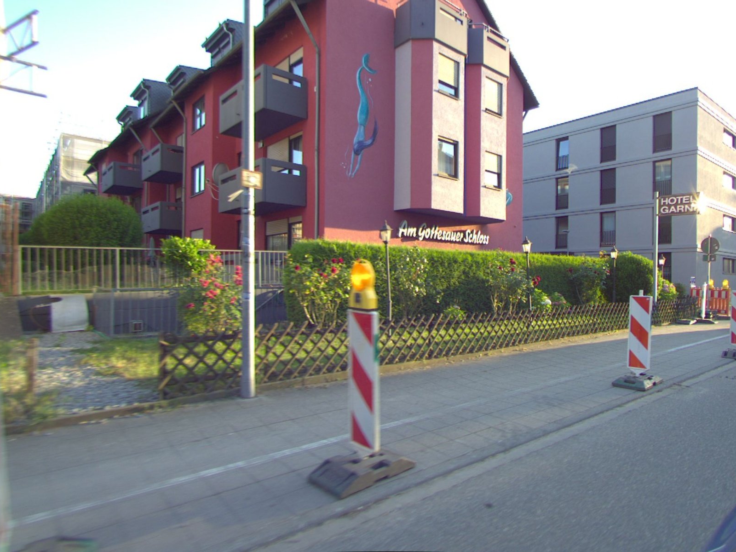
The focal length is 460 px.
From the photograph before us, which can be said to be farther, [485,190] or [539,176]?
[539,176]

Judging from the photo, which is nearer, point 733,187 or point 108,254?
point 108,254

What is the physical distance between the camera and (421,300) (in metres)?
11.7

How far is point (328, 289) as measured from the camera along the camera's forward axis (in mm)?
8480

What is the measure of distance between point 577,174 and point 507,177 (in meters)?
18.3

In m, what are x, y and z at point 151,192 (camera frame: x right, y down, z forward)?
(-12.33, -4.60, 26.65)

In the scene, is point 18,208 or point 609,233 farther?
point 609,233

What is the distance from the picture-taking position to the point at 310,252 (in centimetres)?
1022

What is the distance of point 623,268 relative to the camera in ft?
52.7

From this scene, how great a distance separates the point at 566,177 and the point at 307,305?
31424 mm

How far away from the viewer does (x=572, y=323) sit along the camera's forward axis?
12106 millimetres

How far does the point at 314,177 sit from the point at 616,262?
36.5 ft

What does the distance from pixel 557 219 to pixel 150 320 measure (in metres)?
30.7

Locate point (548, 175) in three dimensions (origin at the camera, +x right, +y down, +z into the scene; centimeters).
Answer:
(1400, -744, 3461)

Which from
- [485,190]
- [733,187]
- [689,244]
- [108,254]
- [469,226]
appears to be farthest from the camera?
[733,187]

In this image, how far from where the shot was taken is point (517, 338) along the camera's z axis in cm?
923

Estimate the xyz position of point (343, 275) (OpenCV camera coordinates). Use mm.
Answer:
(-451, -2, 8621)

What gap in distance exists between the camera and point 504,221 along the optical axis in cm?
2001

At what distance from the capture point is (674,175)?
27.7 meters

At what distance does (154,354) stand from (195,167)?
15611mm

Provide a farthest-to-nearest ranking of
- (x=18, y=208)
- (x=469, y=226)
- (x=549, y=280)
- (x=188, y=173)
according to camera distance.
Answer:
(x=188, y=173)
(x=469, y=226)
(x=549, y=280)
(x=18, y=208)

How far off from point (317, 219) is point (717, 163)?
2871 centimetres

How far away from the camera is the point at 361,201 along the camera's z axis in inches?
590
